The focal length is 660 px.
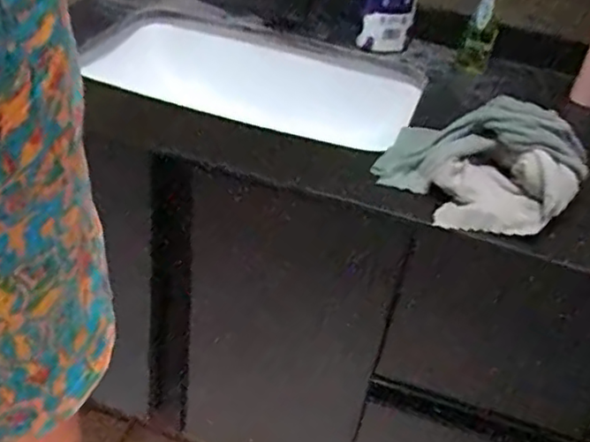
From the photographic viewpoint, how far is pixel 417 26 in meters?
1.06

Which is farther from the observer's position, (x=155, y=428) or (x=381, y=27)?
(x=155, y=428)

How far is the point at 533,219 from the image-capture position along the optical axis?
68.1 centimetres

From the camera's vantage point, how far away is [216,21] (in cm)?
107.4

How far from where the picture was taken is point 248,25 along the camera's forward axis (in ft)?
3.43

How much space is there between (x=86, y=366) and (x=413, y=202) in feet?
1.70

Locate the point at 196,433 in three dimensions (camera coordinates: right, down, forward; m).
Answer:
(-0.196, 0.423, 1.295)

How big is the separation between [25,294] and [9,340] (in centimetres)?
2.0

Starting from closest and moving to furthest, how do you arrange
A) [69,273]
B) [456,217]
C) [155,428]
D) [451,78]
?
[69,273] < [456,217] < [451,78] < [155,428]

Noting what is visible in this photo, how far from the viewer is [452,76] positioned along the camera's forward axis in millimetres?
990

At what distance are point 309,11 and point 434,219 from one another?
0.60 metres

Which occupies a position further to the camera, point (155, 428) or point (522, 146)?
point (155, 428)

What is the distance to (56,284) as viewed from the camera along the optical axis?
24.1 cm

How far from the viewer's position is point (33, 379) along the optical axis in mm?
249

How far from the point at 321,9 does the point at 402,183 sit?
0.51 m

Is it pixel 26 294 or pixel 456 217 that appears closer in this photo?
pixel 26 294

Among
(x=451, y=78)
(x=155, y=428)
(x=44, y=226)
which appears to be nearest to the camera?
(x=44, y=226)

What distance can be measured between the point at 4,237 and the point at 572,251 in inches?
23.24

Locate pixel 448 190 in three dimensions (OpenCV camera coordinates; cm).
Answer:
(16.3, -3.3, 71.2)

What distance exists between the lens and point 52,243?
0.759 feet

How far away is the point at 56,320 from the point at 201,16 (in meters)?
0.92

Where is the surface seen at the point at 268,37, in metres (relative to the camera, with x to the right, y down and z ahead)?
(-0.042, -0.284, 1.016)

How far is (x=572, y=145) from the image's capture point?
0.67 meters
